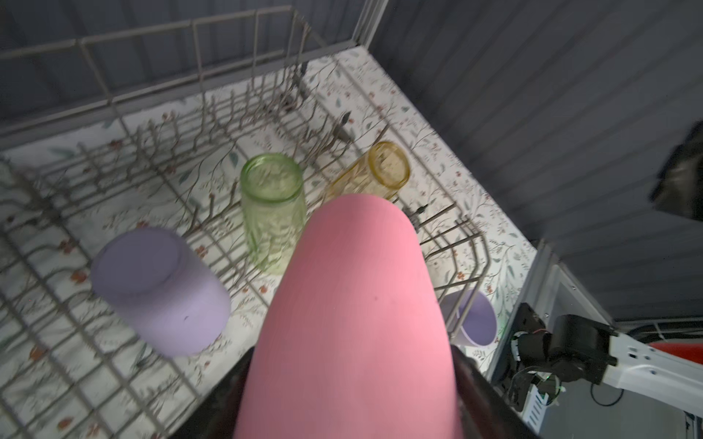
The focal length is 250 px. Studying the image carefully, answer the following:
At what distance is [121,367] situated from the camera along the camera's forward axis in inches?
10.81

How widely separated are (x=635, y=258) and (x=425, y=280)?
0.759m

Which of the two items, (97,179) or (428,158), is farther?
(428,158)

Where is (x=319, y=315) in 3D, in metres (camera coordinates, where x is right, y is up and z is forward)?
(-0.009, -0.026, 0.070)

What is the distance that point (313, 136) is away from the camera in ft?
1.591

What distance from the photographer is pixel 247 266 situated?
0.362 metres

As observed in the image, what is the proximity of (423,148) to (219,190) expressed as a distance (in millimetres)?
471

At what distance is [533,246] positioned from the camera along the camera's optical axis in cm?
65.7

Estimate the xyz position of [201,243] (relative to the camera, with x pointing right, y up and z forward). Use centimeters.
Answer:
(-21.3, -3.3, 34.9)

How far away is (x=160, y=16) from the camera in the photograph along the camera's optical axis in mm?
351

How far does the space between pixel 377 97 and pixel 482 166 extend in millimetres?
332

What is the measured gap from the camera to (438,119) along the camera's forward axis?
0.688m

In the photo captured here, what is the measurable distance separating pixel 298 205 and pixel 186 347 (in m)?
0.172

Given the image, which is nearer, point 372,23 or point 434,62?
point 434,62

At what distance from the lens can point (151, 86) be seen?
409 mm

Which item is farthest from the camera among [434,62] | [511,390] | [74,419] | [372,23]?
[372,23]

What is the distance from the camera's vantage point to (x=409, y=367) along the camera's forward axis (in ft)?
0.213

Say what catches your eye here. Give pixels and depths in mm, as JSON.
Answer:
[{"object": "pink cup", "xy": [353, 303], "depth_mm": 72}]
